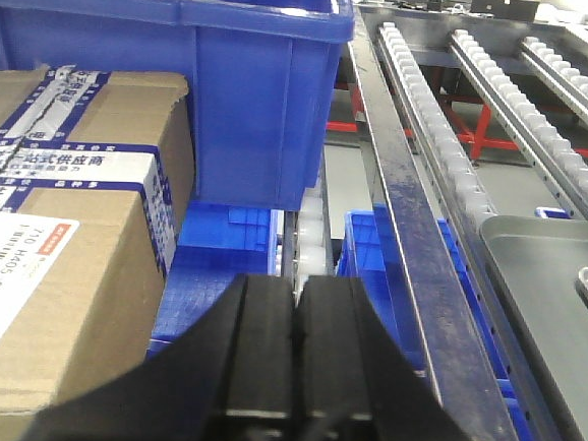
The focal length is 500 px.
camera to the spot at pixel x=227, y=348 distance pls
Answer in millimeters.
87 mm
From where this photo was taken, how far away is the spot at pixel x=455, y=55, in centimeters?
100.6 cm
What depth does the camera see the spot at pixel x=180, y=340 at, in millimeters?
90 mm
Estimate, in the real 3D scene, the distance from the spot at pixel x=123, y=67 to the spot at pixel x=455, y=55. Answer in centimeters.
82.0 cm
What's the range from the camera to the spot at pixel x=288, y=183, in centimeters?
42.4 cm
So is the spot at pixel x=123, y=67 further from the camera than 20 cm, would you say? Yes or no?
yes
